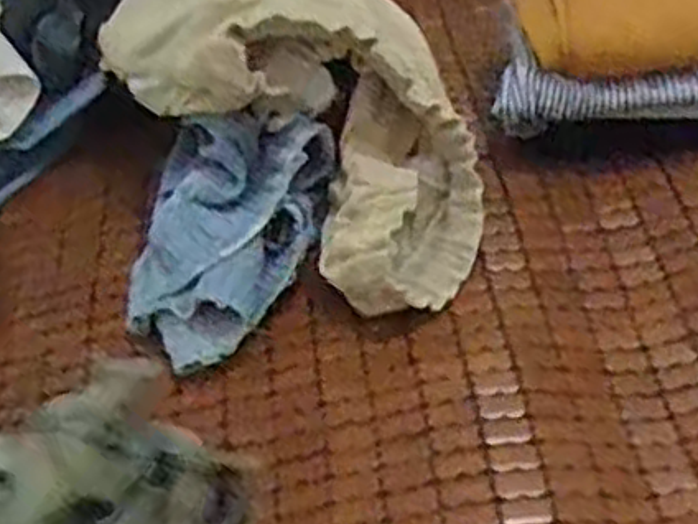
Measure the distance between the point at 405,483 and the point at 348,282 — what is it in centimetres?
13.9

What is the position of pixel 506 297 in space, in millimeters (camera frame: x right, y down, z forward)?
(96, 22, 659)

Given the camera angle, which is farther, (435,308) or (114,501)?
(435,308)

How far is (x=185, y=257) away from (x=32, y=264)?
146 mm

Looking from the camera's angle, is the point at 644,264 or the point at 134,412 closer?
the point at 134,412

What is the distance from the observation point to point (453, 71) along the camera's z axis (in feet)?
2.93

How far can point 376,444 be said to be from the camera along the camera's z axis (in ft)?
1.92

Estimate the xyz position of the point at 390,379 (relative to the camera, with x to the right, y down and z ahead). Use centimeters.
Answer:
(2.4, 6.7, 61.4)

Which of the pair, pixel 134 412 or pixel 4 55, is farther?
pixel 4 55

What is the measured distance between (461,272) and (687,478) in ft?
0.61

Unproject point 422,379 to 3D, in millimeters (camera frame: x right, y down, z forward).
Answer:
(41, 66, 608)

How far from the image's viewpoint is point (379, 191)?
661 millimetres

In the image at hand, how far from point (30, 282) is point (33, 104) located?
6.67 inches

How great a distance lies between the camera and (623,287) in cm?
67.0

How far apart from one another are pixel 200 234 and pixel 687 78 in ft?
1.10

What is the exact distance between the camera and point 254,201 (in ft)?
2.23

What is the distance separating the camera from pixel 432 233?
677 mm

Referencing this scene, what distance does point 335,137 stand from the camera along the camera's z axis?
685 millimetres

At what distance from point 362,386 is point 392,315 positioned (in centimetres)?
5.1

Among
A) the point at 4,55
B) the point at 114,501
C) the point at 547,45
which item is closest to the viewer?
the point at 114,501

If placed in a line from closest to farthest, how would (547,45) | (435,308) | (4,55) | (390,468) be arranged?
(390,468)
(435,308)
(547,45)
(4,55)

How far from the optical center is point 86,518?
373mm

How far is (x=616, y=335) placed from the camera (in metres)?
0.64
